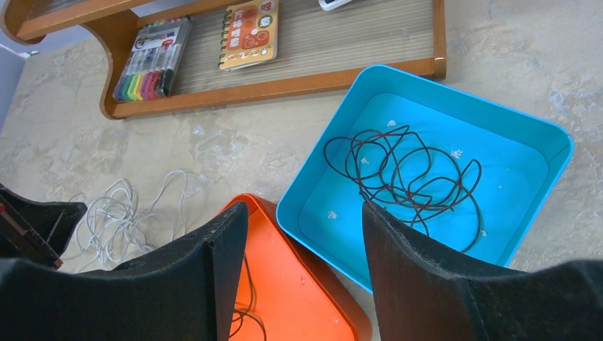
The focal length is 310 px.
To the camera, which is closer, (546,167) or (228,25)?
(546,167)

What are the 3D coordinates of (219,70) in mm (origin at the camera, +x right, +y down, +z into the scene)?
(-124, -148, 434)

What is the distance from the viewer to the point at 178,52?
456 mm

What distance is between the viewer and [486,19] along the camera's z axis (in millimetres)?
327

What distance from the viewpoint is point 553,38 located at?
29.8 cm

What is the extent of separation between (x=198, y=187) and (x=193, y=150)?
0.183ft

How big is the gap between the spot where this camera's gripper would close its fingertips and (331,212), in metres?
0.184

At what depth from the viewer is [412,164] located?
0.313m

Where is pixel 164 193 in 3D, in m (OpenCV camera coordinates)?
(-0.199, 0.025, 0.429)

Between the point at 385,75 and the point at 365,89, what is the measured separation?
24mm

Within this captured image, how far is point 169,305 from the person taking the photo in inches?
2.56

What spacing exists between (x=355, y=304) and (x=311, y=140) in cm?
18.4

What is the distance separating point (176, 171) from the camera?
43.0 cm

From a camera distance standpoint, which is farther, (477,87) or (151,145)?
(151,145)

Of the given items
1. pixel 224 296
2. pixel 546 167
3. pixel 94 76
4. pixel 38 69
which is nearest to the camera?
pixel 224 296

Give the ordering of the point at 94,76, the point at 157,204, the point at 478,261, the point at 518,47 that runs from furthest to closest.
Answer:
the point at 94,76
the point at 157,204
the point at 518,47
the point at 478,261

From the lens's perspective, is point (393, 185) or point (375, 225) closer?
point (375, 225)

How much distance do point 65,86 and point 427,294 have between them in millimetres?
762

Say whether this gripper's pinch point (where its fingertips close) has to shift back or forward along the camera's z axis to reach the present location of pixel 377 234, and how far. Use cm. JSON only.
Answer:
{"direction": "back", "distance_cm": 3.3}

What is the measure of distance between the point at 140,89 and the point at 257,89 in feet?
0.641

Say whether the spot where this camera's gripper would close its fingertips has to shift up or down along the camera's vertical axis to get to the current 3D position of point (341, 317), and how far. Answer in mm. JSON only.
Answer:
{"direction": "down", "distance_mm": 98}

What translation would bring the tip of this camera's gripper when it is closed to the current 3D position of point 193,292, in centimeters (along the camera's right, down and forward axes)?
(-2.8, 1.5, -7.1)

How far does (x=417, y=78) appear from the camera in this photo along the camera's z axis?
276 mm

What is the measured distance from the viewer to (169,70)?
1.461 ft

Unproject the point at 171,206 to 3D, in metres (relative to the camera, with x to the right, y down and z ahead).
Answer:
(-0.185, 0.042, 0.419)

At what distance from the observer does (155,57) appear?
465mm

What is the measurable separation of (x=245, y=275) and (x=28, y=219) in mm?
219
